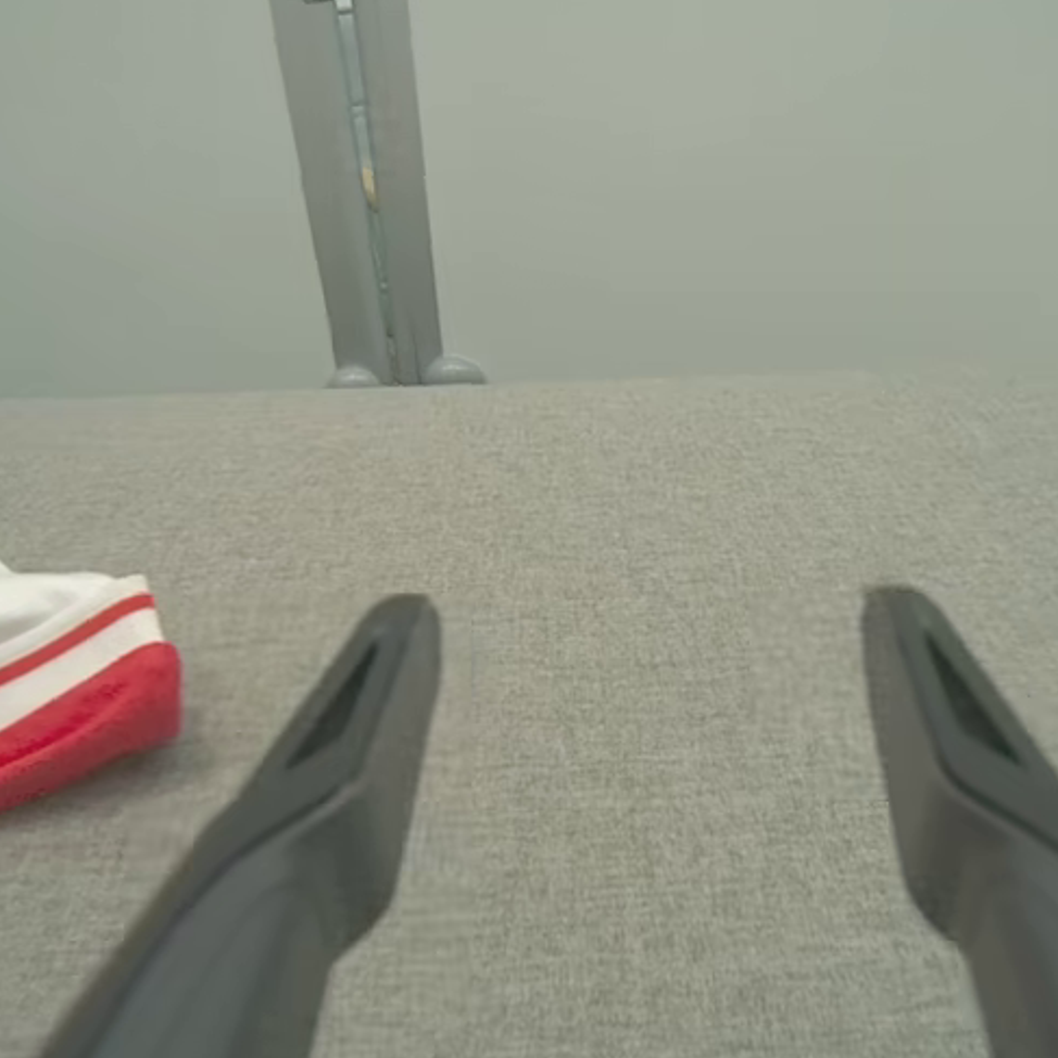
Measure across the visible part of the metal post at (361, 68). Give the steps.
Physical span: about 7.9 cm
Opposite edges: (282, 82), (413, 60)
Span in pixels = sqrt((413 - 282)^2 + (82 - 60)^2) = 133 px
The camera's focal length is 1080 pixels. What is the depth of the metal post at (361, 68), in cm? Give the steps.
Distance from the camera = focal length * physical span / span in pixels = 1080 * 7.9 / 133 = 64.2 cm
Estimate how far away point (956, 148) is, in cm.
69.0
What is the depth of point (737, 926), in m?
0.21
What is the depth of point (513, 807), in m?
0.23
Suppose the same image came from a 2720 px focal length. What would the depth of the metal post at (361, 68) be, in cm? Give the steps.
Distance from the camera = focal length * physical span / span in pixels = 2720 * 7.9 / 133 = 161.6 cm
